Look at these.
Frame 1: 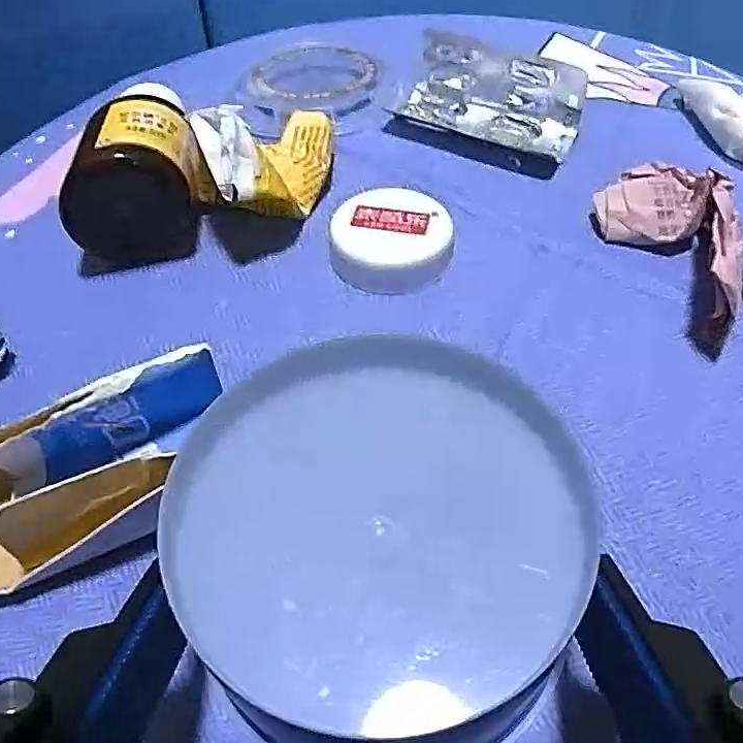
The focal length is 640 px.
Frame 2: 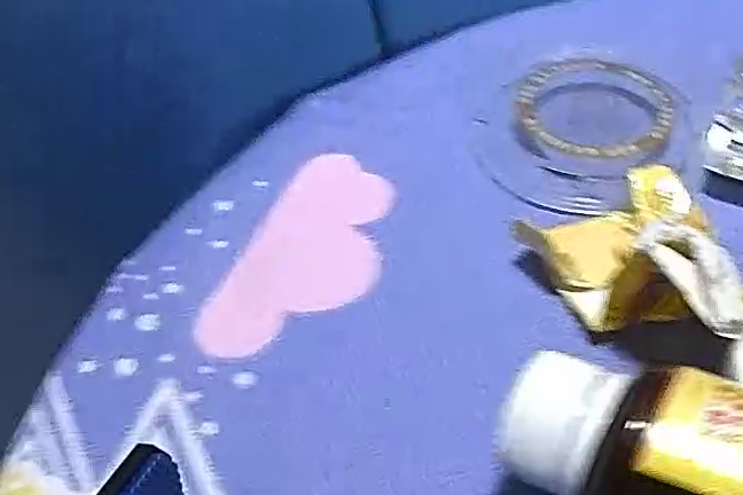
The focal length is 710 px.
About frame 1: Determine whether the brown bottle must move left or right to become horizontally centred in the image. right
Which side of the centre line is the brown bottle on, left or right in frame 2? right
